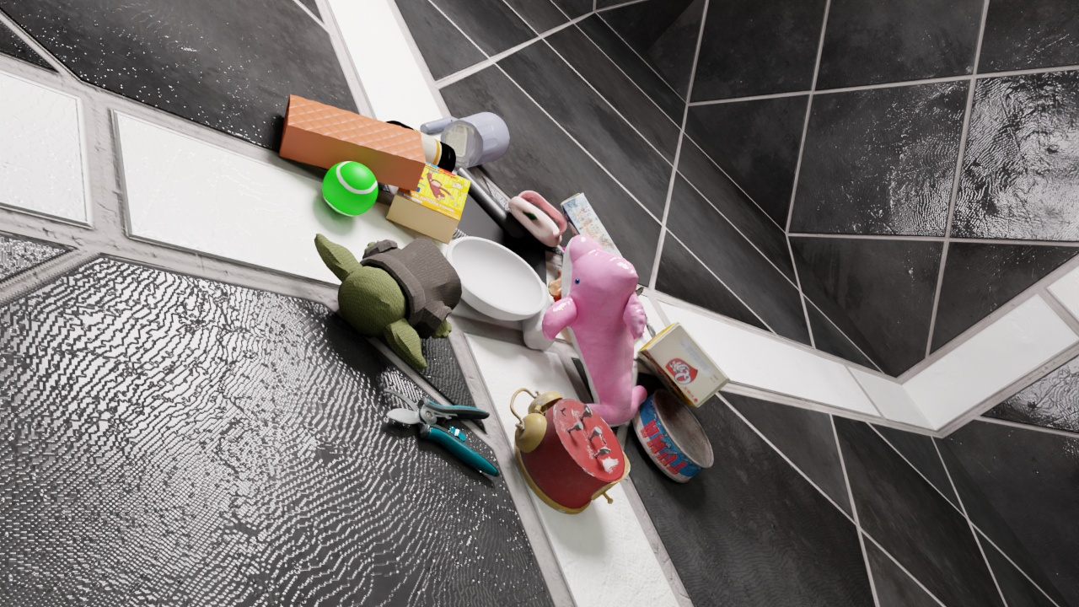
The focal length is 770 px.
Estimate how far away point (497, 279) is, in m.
1.010
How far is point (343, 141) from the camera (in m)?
0.967
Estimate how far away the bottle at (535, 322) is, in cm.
108.3
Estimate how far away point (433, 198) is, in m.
1.040
